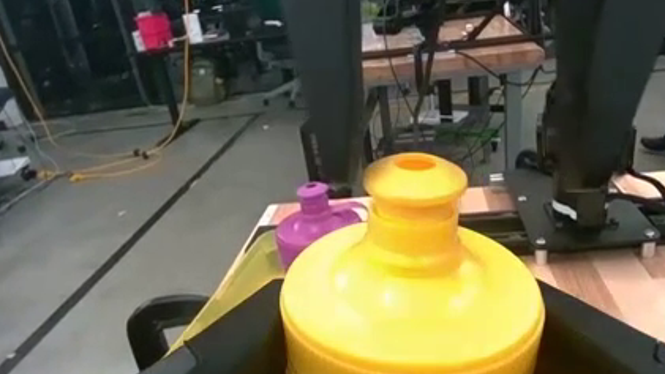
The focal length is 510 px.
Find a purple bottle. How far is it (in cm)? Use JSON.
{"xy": [323, 216], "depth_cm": 26.8}
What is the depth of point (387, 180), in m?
0.08
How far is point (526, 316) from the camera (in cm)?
8.1
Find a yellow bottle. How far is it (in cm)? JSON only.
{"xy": [411, 302], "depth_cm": 7.7}
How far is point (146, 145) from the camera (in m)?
4.26
